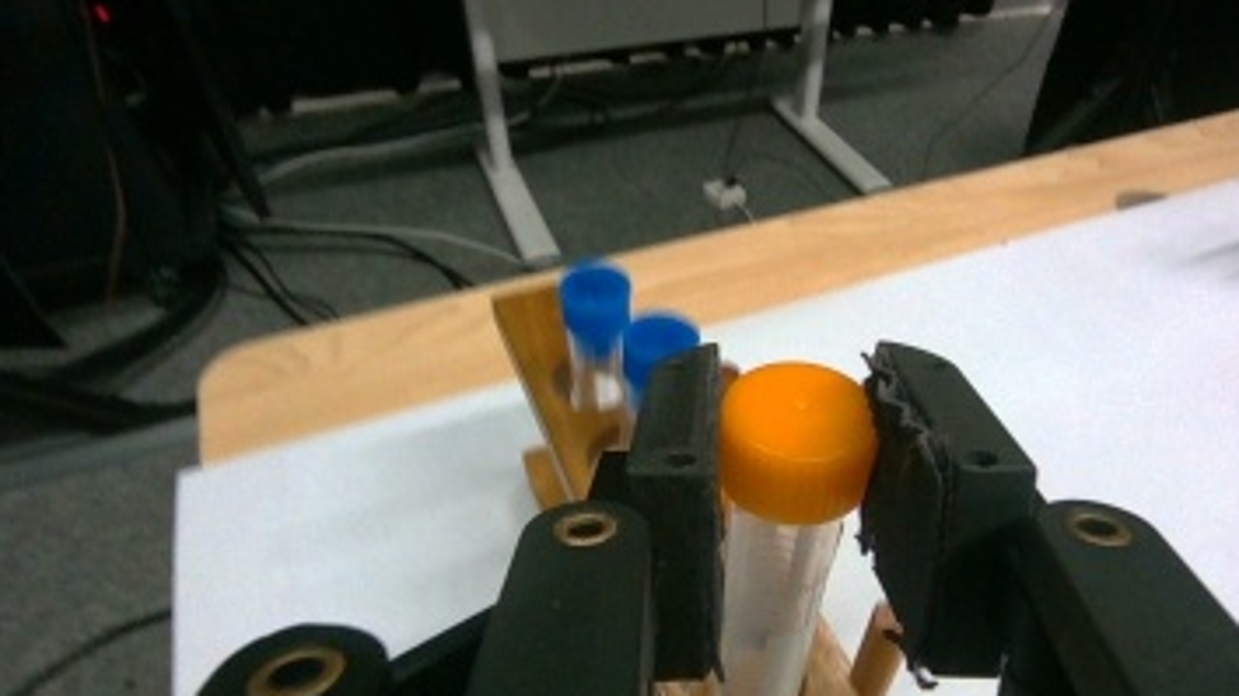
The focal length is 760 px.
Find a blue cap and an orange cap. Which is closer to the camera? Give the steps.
Blue cap: at (593, 288), depth ≈ 17.7 cm
Orange cap: at (799, 442), depth ≈ 9.0 cm
Depths: 9.0 < 17.7
Answer: orange cap
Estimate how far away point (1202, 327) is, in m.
0.374
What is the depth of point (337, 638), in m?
0.061
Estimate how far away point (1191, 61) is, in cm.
137.9
